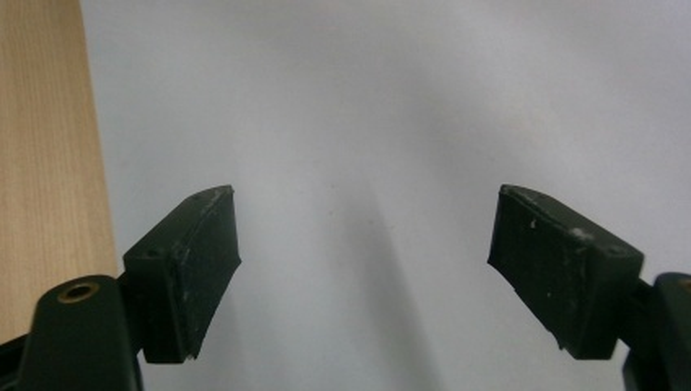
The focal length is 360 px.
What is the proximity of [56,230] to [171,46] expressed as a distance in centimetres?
11.2

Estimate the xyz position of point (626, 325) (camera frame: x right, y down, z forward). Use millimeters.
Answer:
(54, 25, 67)

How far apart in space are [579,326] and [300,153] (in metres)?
0.134

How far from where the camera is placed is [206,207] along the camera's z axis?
0.083m

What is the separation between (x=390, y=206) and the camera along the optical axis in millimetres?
168

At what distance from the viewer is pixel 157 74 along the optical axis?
188mm

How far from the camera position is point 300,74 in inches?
7.57

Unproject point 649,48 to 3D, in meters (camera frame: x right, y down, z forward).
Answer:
(0.185, -0.089, 0.213)

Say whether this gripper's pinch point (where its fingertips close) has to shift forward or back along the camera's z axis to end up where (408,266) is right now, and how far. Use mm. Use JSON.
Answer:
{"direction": "forward", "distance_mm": 46}

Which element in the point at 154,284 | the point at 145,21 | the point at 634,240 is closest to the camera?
the point at 154,284

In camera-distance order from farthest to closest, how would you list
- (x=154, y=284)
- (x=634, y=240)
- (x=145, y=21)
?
(x=145, y=21) > (x=634, y=240) > (x=154, y=284)

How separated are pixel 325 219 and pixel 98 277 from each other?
0.105 m

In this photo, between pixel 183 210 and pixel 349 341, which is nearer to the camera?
pixel 183 210

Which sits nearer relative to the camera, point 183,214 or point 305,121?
point 183,214

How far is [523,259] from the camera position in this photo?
0.281ft

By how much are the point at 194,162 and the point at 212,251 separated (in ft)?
0.332

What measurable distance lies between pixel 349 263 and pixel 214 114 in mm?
102

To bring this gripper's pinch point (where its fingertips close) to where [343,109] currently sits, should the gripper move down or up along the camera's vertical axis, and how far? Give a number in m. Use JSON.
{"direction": "up", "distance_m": 0.051}

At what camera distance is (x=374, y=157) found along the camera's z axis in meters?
0.177

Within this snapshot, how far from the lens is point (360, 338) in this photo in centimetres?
14.7

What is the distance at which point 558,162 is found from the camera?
182mm

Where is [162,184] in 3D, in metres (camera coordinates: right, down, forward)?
(-0.086, -0.005, 0.166)

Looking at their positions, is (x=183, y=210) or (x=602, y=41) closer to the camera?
(x=183, y=210)

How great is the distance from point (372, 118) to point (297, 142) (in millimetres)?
41

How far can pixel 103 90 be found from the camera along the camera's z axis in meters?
0.183

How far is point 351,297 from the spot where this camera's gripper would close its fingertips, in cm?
5.5

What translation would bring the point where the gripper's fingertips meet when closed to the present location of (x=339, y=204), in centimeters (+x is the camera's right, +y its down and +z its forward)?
(-1.1, -0.2, 5.5)
